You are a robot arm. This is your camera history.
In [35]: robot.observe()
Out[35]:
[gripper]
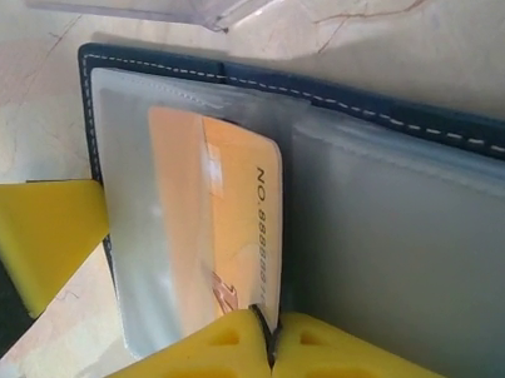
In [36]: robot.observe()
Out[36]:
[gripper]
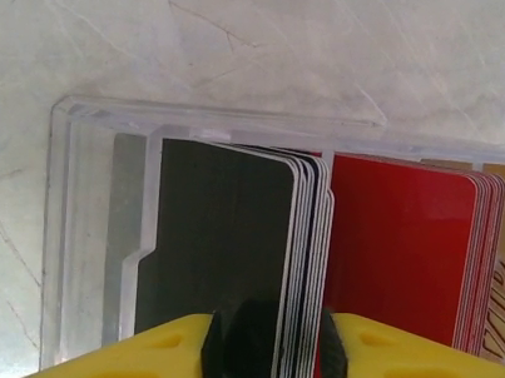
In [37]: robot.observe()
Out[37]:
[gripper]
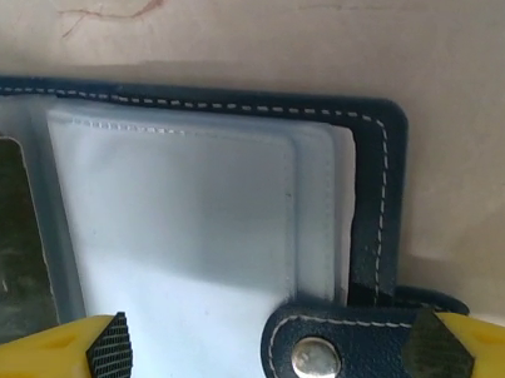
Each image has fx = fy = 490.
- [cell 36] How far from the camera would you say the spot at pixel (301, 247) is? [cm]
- 8.4 centimeters
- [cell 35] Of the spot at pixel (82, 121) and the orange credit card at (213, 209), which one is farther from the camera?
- the spot at pixel (82, 121)
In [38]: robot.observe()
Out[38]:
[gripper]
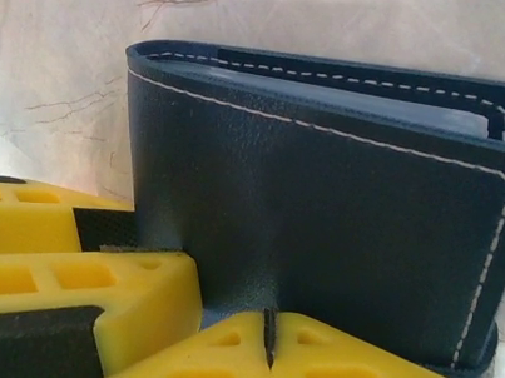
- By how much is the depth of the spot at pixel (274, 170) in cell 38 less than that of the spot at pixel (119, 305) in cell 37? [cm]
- 3.7 centimeters
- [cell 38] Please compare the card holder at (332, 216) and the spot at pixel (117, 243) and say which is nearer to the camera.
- the card holder at (332, 216)
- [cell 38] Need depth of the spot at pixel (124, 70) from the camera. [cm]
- 11.5 centimeters
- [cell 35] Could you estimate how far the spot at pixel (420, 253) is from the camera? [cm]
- 7.8 centimeters
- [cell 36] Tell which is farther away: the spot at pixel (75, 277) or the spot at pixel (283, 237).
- the spot at pixel (75, 277)
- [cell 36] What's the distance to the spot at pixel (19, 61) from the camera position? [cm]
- 11.9 centimeters
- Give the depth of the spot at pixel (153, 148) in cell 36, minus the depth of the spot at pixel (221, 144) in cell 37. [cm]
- 4.2 centimeters
